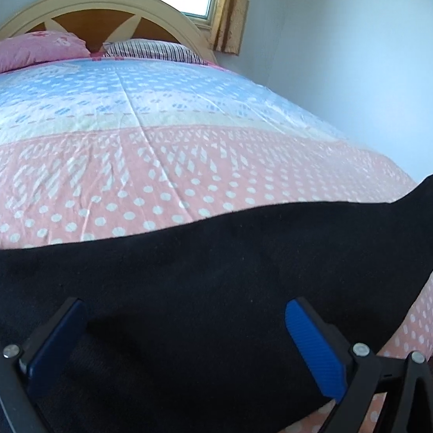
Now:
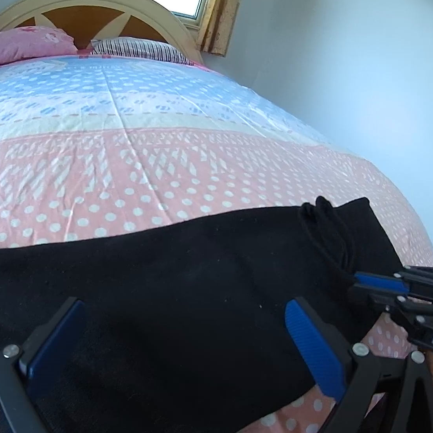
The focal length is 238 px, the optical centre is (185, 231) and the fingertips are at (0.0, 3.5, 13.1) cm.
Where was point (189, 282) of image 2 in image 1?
[211, 281]
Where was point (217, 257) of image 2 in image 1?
[241, 256]
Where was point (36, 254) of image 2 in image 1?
[48, 255]
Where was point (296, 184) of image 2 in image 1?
[319, 180]
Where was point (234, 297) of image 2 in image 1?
[258, 296]
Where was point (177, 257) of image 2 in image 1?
[199, 255]
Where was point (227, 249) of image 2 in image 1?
[251, 246]
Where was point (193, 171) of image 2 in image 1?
[213, 167]
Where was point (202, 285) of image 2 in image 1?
[226, 284]
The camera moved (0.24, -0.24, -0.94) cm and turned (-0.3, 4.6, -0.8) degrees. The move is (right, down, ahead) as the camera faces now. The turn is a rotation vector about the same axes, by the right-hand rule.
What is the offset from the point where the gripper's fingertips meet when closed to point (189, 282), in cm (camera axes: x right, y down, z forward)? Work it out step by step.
Same point in image 1: (211, 281)
Lens distortion: small
With the camera's turn undone = (211, 281) rotated by (0.3, -4.6, 0.8) degrees = (191, 280)
Parallax in x = 191 − 189 = 2 px, too small to triangulate
Depth by eye ≈ 15.4 cm
Right of the camera = (x − centre x) × depth / focal length = (189 − 185) × 15.4 / 238 = 0.3 cm
Down from the camera = (y − centre y) × depth / focal length = (282 − 231) × 15.4 / 238 = 3.3 cm
From the fingertips = (right, down, depth) − fingertips = (0.3, 3.3, 15.4) − (0.0, 3.5, 13.1) = (0.3, -0.2, 2.3) cm
Between the fingers? no
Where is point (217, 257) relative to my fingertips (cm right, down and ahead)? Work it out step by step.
Same point in image 1: (241, 256)
Lens distortion: small
With the camera's turn undone = (241, 256) rotated by (0.3, -4.6, 0.8) degrees = (221, 255)
Parallax in x = 221 − 217 = 4 px, too small to triangulate
Depth by eye ≈ 17.3 cm
Right of the camera = (x − centre x) × depth / focal length = (217 − 185) × 17.3 / 238 = 2.3 cm
Down from the camera = (y − centre y) × depth / focal length = (257 − 231) × 17.3 / 238 = 1.9 cm
From the fingertips = (right, down, depth) − fingertips = (2.3, 1.9, 17.3) − (0.0, 3.5, 13.1) = (2.3, -1.6, 4.2) cm
Between the fingers? no
